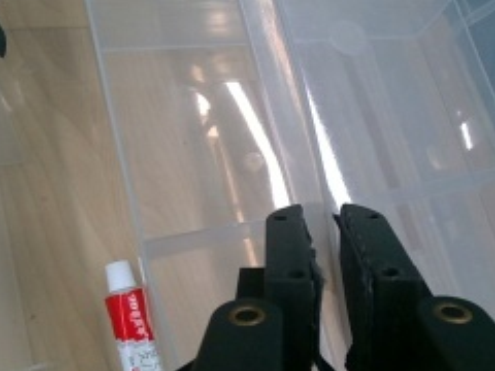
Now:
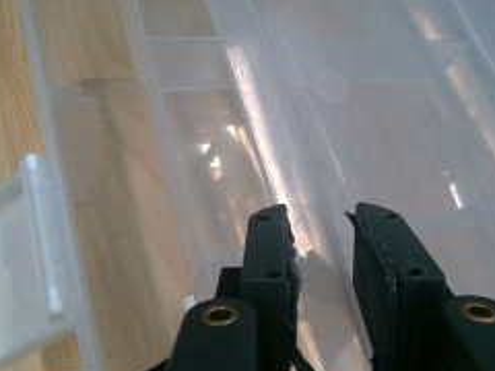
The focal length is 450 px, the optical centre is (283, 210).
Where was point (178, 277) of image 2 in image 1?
[106, 241]
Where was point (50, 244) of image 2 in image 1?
out of view
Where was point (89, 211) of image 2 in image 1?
[16, 173]
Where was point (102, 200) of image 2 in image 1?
[29, 162]
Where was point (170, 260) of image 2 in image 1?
[98, 224]
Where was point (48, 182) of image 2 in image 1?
out of view
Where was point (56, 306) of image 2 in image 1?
out of view
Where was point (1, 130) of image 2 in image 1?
out of view
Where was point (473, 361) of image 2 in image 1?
on the gripper
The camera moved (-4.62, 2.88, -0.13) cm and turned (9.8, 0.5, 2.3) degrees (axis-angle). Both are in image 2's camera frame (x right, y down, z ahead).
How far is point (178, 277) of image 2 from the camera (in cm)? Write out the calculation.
In image 1: (106, 241)
Lens distortion: small
Without the rotation = (106, 241) rotated by (-9.8, -0.5, -2.3) degrees = (99, 328)
Disparity in x = 99 − 178 = -79 px
Pixels from centre = 99 − 283 = -184 px
Depth = (focal length × move right − pixels from centre × move ahead) ÷ disparity = (450 × (-4.62) − (-184) × (-0.13)) ÷ (-79) = (-2079 − 23.92) ÷ (-79) = -2102.92 ÷ (-79) = 26.6 cm
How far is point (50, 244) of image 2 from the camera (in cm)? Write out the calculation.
In image 1: out of view, so can't triangulate
Estimated depth ≈ 15.5 cm
